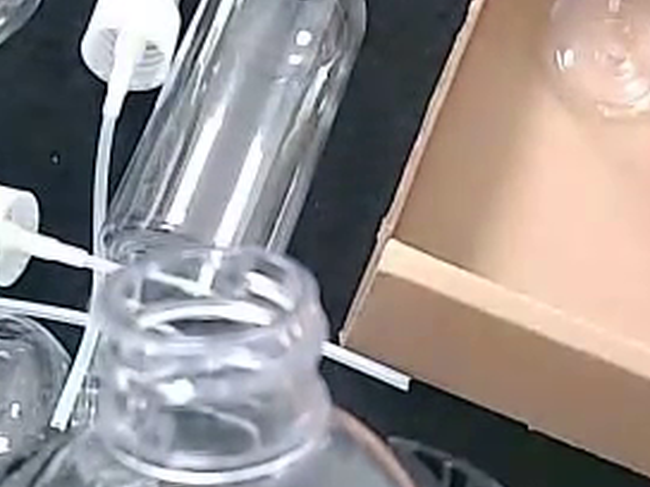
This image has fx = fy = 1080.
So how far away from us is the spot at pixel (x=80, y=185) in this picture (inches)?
Around 10.7in.
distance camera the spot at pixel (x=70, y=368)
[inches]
It's roughly 9.8in from the lens.
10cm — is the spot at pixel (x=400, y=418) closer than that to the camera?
no
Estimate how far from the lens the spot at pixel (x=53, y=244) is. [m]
I'd say 0.254m.
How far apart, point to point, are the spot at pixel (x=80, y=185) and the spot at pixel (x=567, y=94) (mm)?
Estimated: 140mm.
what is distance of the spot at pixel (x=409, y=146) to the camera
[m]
Maybe 0.289m.
